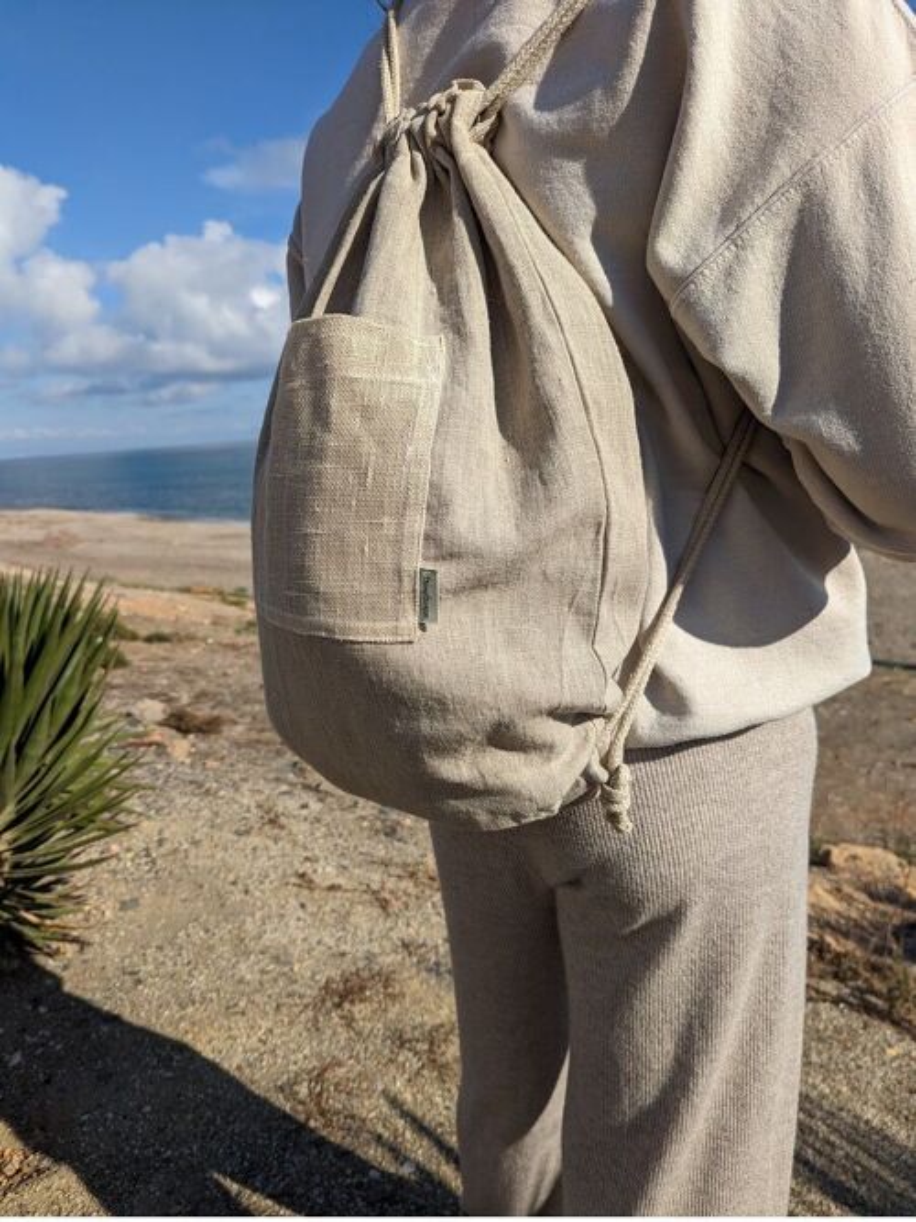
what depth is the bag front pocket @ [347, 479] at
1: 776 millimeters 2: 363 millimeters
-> 1
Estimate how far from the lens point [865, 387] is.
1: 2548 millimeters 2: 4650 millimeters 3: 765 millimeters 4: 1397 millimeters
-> 3
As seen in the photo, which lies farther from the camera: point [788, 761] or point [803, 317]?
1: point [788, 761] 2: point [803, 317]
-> 1
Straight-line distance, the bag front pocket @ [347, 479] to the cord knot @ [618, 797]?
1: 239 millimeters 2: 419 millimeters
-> 1
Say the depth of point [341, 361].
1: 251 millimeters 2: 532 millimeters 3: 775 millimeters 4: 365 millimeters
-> 3
